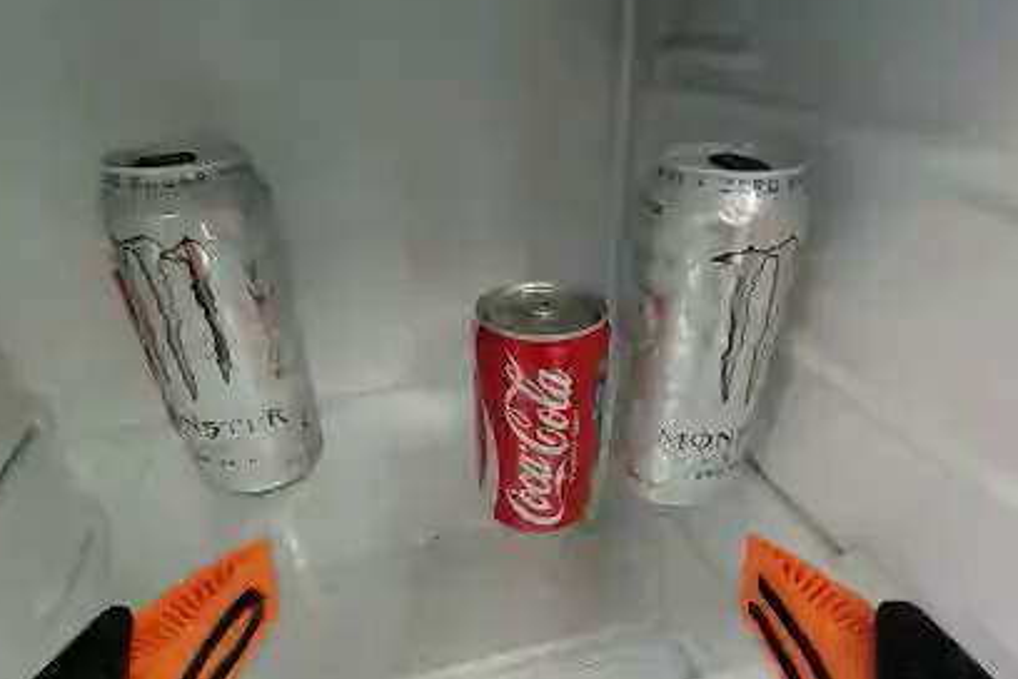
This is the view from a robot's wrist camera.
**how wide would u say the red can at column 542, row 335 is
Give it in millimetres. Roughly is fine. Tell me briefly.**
52 millimetres wide.

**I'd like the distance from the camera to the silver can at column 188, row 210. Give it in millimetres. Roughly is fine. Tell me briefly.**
The depth is 223 millimetres.

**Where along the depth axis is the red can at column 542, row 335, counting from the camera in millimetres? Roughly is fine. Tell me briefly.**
Maybe 223 millimetres.

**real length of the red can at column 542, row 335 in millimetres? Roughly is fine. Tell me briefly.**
I'd say 111 millimetres.

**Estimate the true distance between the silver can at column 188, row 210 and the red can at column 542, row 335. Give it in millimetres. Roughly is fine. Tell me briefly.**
They're about 142 millimetres apart.

